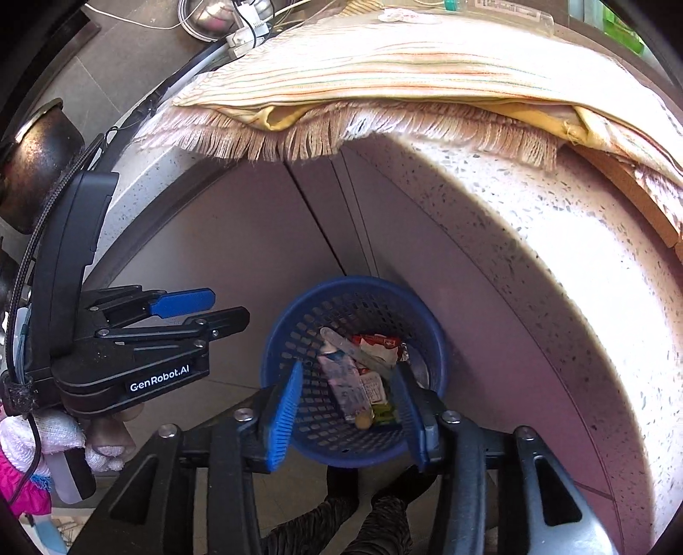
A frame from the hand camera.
1. how much further back is the surface at (339,376) compared to the surface at (488,130)
404 mm
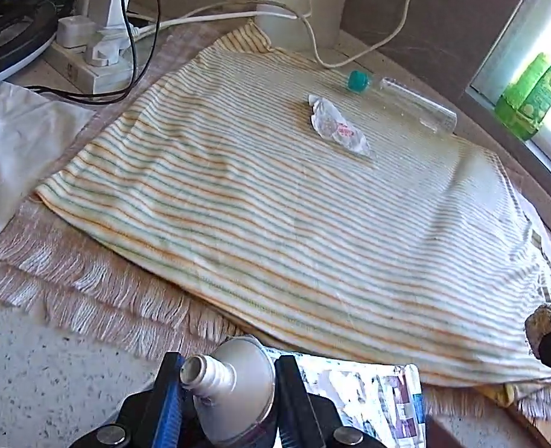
2. how much further back is the surface at (108,68) compared to the surface at (145,177)
62 mm
